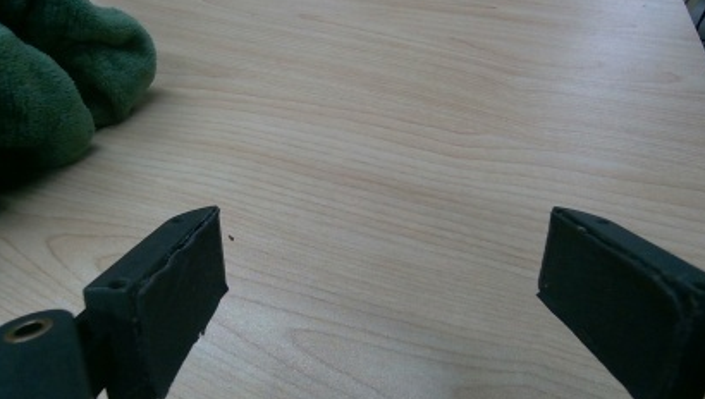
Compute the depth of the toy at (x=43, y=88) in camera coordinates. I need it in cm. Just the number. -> 15.7
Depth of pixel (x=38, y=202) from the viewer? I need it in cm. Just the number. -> 17.2
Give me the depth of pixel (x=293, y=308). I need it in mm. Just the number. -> 139
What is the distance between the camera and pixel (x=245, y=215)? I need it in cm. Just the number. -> 16.6
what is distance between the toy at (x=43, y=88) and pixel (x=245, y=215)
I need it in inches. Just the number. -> 4.0
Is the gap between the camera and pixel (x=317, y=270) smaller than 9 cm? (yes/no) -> No.
